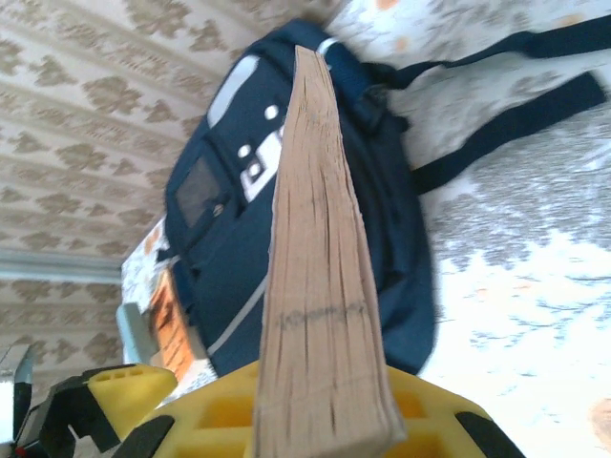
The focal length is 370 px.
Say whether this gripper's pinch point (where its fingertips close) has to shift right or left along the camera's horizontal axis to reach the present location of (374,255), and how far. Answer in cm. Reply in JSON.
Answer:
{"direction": "right", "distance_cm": 4.8}

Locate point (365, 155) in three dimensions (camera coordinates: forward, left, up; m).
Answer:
(0.309, -0.047, 0.061)

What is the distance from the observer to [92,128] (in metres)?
0.536

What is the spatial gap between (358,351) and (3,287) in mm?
928

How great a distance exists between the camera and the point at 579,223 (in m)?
0.232

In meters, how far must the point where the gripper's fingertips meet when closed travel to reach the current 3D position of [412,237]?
0.204

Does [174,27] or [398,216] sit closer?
[398,216]

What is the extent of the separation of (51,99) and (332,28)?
14.74 inches

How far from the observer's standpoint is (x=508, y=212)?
264 millimetres

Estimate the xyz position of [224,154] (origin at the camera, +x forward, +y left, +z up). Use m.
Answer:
(0.475, 0.106, 0.095)

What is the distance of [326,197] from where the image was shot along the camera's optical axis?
0.271 feet

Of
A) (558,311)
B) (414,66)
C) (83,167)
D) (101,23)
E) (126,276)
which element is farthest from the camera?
(126,276)

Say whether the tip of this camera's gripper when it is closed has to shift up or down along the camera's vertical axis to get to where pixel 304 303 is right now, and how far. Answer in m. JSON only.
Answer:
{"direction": "up", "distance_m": 0.022}

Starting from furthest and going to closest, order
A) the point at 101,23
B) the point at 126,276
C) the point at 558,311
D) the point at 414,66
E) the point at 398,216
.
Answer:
the point at 126,276 → the point at 101,23 → the point at 414,66 → the point at 398,216 → the point at 558,311

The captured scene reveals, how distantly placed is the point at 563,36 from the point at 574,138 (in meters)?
0.073

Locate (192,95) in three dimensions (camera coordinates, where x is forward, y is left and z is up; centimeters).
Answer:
(53.0, 16.6, 19.0)

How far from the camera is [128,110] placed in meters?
0.525

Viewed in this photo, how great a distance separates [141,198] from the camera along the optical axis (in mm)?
708

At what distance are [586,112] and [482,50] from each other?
9.7 cm

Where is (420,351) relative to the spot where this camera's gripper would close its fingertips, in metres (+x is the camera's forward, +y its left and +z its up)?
(0.189, -0.084, -0.058)

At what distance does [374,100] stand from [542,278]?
18.9 cm

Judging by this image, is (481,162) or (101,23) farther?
(101,23)

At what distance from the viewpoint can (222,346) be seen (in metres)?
0.386

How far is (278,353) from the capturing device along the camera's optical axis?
62 millimetres

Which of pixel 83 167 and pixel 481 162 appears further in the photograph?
pixel 83 167

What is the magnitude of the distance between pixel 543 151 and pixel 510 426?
18.6cm

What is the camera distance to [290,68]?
402 millimetres
